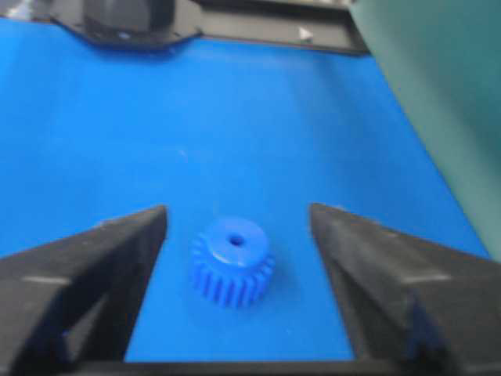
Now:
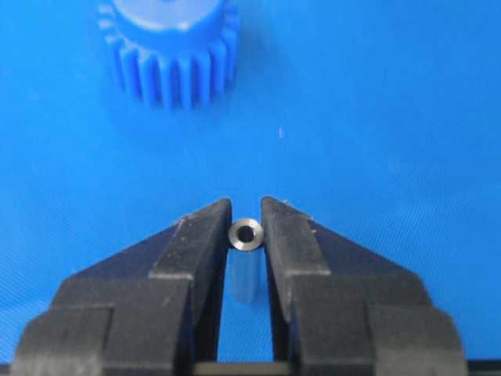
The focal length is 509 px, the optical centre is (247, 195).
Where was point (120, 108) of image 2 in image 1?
[193, 301]
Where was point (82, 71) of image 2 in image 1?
[173, 274]
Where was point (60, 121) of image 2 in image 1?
[156, 303]
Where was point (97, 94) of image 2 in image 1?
[180, 290]
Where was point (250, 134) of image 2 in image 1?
[271, 331]
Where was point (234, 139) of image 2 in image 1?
[260, 333]
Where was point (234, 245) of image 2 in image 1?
out of view
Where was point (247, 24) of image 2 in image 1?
[278, 258]
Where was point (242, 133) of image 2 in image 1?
[265, 330]
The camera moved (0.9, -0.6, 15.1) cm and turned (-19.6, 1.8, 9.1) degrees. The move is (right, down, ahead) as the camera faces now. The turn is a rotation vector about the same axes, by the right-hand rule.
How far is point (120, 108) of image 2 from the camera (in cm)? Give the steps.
Same point in image 1: (193, 301)
Lens distortion: small
With the camera's turn undone = (193, 301) rotated by (19.6, -1.8, -9.1) degrees = (181, 134)
Disparity in x = 181 - 120 = 61 px
Pixels from centre = 181 - 247 = -66 px
Depth = (focal length * move right - pixels from centre * move ahead) / disparity = (509 * 0.9 - (-66) * 15.1) / 61 = (458.1 - (-996.6)) / 61 = 1454.7 / 61 = 23.8 cm
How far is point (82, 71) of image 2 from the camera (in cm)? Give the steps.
Same point in image 1: (173, 274)
Lens distortion: small
With the camera's turn undone = (173, 274) rotated by (19.6, -1.8, -9.1) degrees = (156, 111)
Disparity in x = 156 - 82 = 74 px
Pixels from centre = 156 - 247 = -91 px
Depth = (focal length * move right - pixels from centre * move ahead) / disparity = (509 * 0.9 - (-91) * 15.1) / 74 = (458.1 - (-1374.1)) / 74 = 1832.2 / 74 = 24.8 cm
